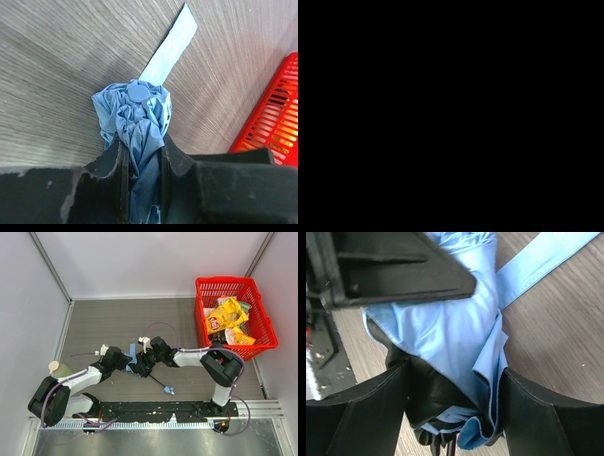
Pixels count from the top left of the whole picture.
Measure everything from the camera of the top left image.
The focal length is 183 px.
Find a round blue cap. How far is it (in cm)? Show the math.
Pixel: (138, 91)
Edge pixels: (129, 98), (146, 87)
Size in pixels = √((146 - 129)² + (98 - 87)²) = 20 px
Real size ≈ 1.4 cm
Depth = focal length · real size / size in pixels = 183 · 1.4 / 20 = 12.8 cm
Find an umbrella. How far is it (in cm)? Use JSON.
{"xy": [135, 112], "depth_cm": 11.7}
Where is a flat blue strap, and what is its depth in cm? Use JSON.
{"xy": [170, 47], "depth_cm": 17.5}
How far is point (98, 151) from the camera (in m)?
0.17
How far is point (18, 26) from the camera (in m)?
0.09
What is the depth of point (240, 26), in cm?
25.4
